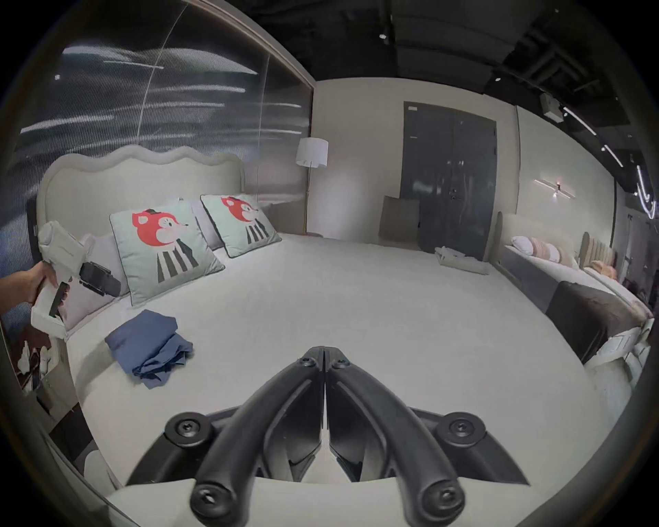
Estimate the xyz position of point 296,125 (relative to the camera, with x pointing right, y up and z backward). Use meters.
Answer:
(-0.447, 1.891, -2.204)

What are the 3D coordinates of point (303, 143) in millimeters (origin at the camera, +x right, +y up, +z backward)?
(-297, 1364, -1919)

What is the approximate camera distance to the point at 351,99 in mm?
2212

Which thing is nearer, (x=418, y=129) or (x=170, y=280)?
(x=170, y=280)

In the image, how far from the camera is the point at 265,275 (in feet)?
2.430

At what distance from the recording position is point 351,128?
7.797 feet

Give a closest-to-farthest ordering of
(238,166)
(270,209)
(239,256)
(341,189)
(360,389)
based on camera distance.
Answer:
(360,389)
(239,256)
(238,166)
(270,209)
(341,189)

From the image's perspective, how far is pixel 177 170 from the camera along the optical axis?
87.3 cm

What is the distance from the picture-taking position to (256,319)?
1.562ft

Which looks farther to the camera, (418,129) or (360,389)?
(418,129)

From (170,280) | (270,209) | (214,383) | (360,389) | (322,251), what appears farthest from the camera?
(270,209)

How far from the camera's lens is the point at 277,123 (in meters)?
1.818

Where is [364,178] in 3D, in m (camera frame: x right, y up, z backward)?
(0.492, 1.217, -2.565)

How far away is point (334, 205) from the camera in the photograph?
9.145 feet

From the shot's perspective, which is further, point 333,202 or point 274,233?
point 333,202

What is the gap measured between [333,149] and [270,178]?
46.05 inches

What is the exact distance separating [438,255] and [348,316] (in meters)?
0.853

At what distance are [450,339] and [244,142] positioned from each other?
1.982 meters

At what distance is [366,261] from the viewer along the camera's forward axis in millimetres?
949

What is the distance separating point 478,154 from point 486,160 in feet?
0.467

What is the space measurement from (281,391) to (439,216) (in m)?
2.946

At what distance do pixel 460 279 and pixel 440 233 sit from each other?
6.732 feet

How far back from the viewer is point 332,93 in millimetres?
2246
